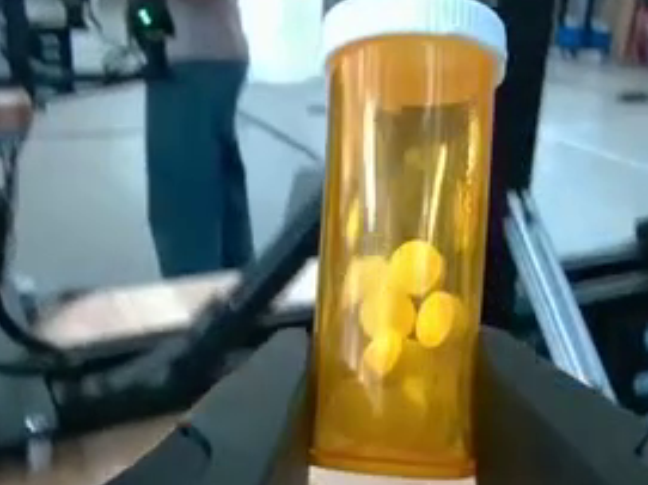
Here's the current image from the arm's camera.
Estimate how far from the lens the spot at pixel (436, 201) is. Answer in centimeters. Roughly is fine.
10 centimeters.
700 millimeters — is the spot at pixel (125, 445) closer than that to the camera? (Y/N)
Y.
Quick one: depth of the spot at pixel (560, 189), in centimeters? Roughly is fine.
325 centimeters.
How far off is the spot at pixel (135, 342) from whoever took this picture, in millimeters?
472 millimeters.
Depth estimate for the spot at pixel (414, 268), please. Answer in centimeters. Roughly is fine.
10 centimeters.
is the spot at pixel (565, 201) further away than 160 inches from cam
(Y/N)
N.
